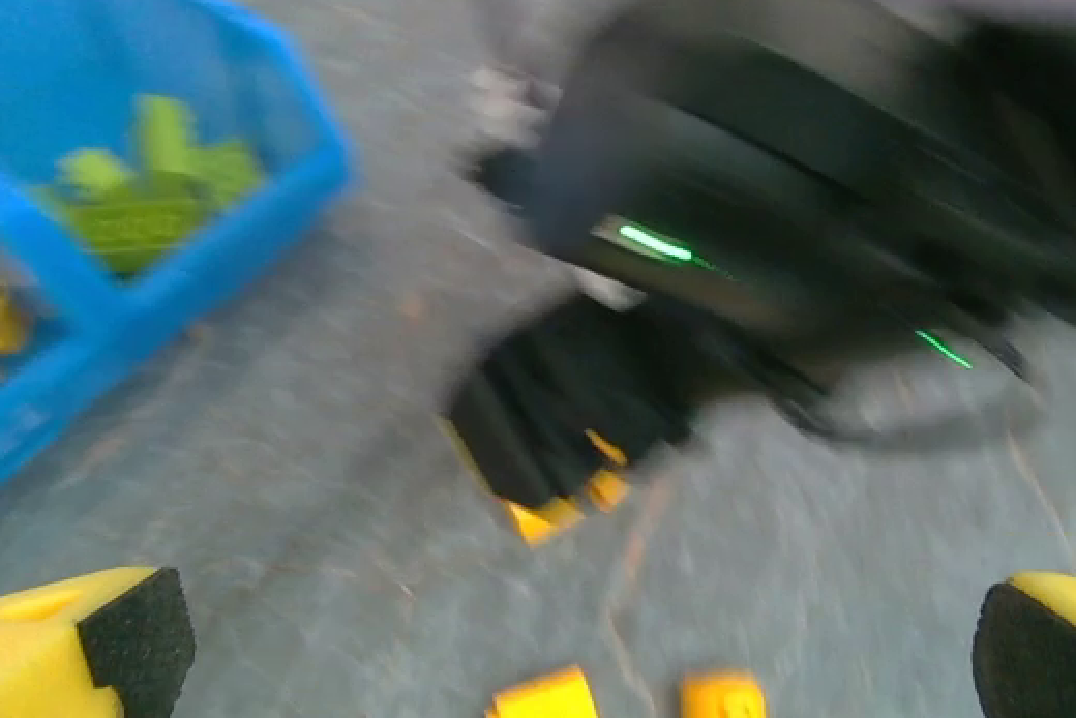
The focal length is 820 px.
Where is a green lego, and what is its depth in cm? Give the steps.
Location: (232, 170)
Edges: (204, 183), (256, 157)
Size in the image = sqrt((256 - 204)^2 + (183 - 157)^2) = 58 px
Real size ≈ 3.4 cm
Distance from the camera = focal length * real size / size in the image = 820 * 3.4 / 58 = 48.1 cm
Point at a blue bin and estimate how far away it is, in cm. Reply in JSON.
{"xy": [52, 23], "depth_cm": 49.7}
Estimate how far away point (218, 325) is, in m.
0.44
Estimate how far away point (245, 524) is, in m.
0.38
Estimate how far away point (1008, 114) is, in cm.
17.2
